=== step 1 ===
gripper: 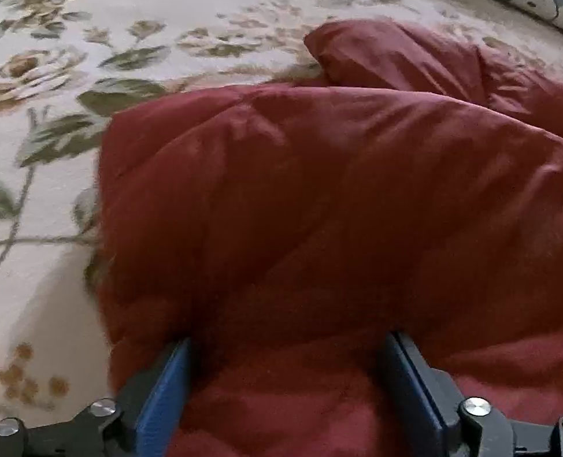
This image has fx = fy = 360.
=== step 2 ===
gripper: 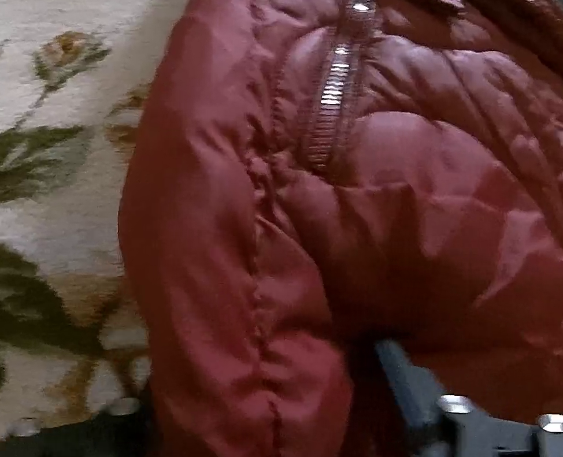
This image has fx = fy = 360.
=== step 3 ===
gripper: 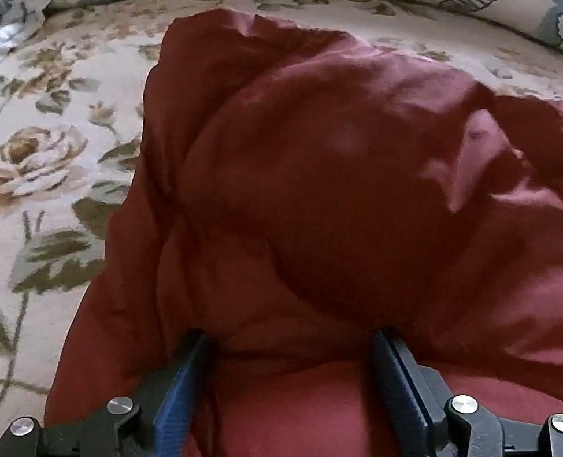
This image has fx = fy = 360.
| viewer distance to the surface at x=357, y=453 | 83mm |
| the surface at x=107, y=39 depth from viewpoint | 401mm |
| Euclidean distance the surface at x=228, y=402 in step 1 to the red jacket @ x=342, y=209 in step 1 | 66mm |
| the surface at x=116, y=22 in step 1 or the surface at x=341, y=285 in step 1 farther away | the surface at x=116, y=22 in step 1 |
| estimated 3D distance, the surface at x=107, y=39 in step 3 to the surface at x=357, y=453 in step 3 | 519mm |
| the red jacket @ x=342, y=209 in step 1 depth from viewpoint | 106mm |
